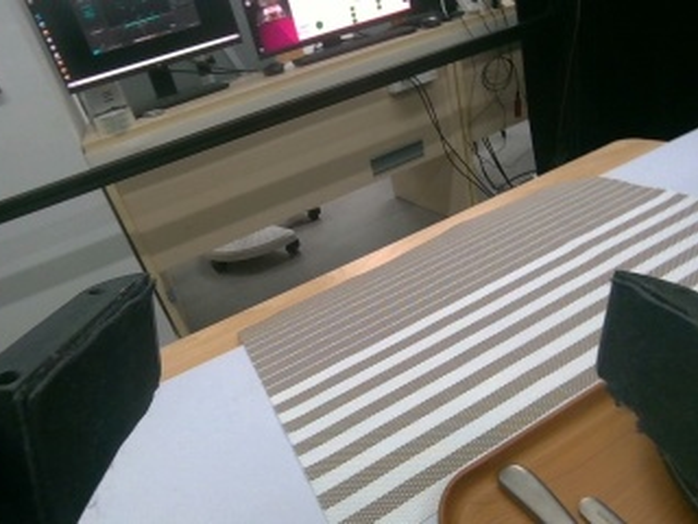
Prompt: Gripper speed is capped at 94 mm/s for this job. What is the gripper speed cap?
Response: The gripper speed cap is 94 mm/s.

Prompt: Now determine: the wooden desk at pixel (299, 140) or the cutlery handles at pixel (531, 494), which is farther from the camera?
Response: the wooden desk

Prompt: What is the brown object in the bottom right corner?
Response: A wooden tray

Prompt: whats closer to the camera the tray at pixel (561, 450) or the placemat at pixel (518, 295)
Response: the tray

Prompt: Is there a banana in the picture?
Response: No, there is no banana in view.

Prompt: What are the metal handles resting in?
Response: The brown tray

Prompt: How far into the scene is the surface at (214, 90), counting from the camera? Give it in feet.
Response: 5.0 feet

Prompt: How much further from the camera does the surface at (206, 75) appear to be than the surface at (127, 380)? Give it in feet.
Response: 5.9 feet

